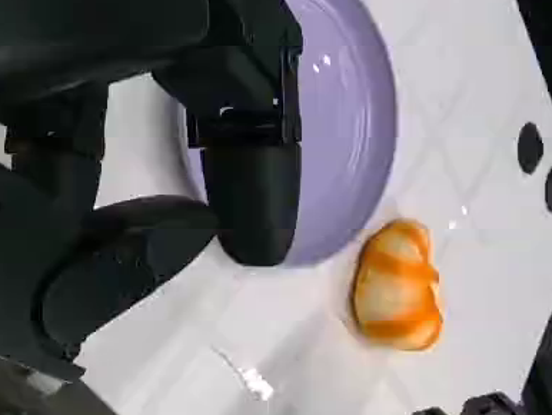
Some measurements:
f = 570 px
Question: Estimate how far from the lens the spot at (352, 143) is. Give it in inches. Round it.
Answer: 17 inches

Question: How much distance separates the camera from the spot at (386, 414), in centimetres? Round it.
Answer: 49 centimetres

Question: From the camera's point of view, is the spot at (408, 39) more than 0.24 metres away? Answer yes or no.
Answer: yes

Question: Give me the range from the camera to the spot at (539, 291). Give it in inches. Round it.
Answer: 27 inches

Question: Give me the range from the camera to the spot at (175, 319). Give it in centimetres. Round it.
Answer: 33 centimetres

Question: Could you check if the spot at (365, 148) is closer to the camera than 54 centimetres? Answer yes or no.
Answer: yes

